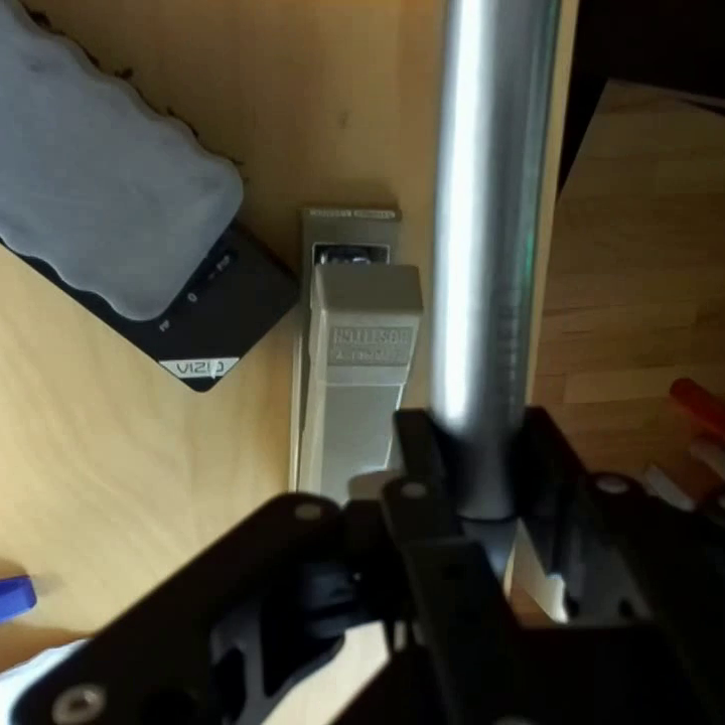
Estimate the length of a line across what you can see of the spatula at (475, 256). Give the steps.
True span ≈ 1.9 cm
Opposite edges: (434, 254), (533, 260)
Span in pixels = √((533 − 434)² + (260 − 254)²) = 99 px
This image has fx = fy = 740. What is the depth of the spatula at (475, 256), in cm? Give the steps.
Distance from the camera = focal length × true span ÷ span in pixels = 740 × 1.9 ÷ 99 = 14.2 cm
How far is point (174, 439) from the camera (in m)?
0.30
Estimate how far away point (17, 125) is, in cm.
20.3
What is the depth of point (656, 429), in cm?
129.9
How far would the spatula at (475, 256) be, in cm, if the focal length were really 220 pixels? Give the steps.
Distance from the camera = focal length × true span ÷ span in pixels = 220 × 1.9 ÷ 99 = 4.2 cm
